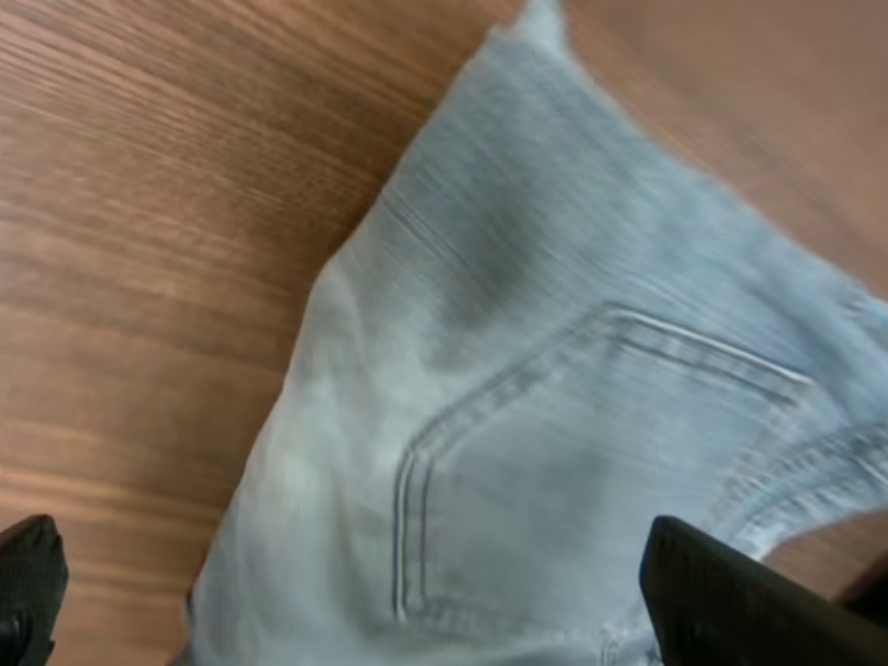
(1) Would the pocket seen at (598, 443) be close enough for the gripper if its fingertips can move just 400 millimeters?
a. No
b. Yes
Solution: b
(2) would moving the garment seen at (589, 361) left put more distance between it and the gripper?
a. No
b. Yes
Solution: a
